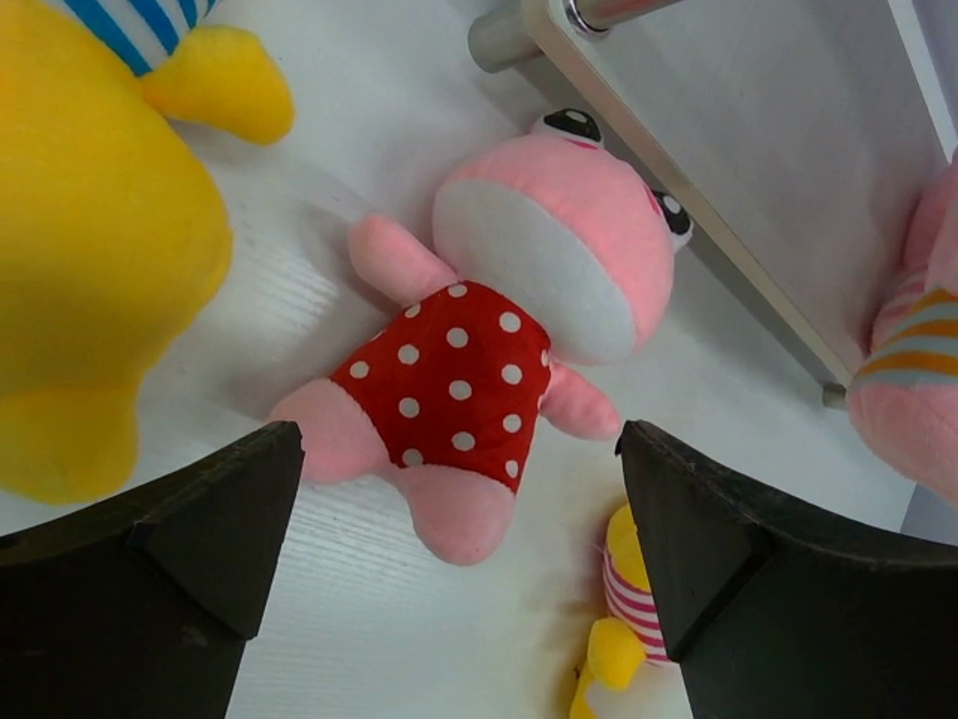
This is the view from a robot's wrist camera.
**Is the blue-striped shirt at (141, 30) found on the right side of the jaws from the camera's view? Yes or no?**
no

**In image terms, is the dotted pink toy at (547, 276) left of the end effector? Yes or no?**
no

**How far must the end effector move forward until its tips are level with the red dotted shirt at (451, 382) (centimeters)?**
approx. 5.2 cm

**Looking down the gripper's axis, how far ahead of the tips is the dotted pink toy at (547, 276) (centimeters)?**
approx. 7.7 cm

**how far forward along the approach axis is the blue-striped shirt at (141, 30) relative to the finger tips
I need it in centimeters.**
approx. 6.8 cm

